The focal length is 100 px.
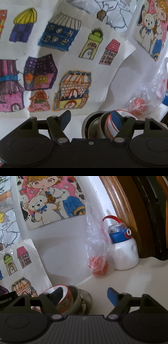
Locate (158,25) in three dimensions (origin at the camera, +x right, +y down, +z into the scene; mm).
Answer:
(262, -221, 222)

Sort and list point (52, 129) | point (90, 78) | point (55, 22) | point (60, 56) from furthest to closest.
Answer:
point (90, 78) → point (60, 56) → point (55, 22) → point (52, 129)

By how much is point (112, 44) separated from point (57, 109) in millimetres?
187

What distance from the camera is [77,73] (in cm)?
19.1

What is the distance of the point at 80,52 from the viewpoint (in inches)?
6.71

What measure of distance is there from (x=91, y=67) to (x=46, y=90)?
0.102 metres

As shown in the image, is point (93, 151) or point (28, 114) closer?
point (93, 151)

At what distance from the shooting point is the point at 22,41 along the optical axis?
113mm

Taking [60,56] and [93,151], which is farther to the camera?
[60,56]

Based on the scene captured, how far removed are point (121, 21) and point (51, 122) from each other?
0.727 ft

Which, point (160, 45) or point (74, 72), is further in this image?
point (160, 45)

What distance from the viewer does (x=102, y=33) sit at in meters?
0.167

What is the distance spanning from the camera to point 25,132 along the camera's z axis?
0.060m

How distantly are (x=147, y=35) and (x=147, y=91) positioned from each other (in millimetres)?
198

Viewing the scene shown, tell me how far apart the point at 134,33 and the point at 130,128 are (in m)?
0.231

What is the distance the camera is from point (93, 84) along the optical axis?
0.225 metres

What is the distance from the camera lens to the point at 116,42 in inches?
7.47

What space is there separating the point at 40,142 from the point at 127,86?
309mm

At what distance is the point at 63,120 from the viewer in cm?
10.2

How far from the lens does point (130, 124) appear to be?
0.077m

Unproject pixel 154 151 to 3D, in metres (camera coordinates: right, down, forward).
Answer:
(0.042, 0.040, 0.035)

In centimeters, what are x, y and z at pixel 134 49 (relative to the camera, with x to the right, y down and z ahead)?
(11.5, -8.2, 19.3)

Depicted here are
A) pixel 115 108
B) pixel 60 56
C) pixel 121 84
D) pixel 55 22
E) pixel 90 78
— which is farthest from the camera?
pixel 115 108
